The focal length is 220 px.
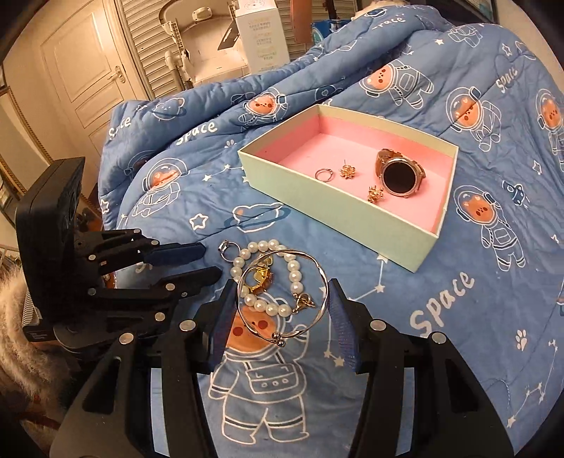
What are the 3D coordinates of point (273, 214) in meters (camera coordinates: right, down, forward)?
(-0.008, -0.013, 0.214)

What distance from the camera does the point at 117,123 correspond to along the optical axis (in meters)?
0.273

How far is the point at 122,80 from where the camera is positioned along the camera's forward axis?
117.7 centimetres

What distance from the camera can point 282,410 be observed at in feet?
0.328

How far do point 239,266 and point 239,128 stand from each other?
9.56 inches

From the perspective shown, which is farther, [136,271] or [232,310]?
[136,271]

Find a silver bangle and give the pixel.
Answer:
(282,292)

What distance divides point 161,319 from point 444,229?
0.788ft

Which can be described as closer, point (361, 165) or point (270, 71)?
point (361, 165)

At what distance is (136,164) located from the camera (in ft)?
0.993

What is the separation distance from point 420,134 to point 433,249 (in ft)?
0.440

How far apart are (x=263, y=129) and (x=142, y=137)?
19.9cm

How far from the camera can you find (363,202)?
0.140 meters

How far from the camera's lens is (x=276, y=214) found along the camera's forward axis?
0.213 meters

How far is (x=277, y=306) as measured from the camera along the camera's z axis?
15.1 centimetres

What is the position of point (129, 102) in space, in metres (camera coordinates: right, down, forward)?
(-0.283, -0.234, 0.280)

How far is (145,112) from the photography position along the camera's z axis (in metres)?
0.272

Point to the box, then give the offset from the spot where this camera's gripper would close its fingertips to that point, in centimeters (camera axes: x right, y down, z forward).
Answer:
(338, 207), offset (4.3, -5.2, 3.5)

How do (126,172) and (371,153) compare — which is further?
(126,172)
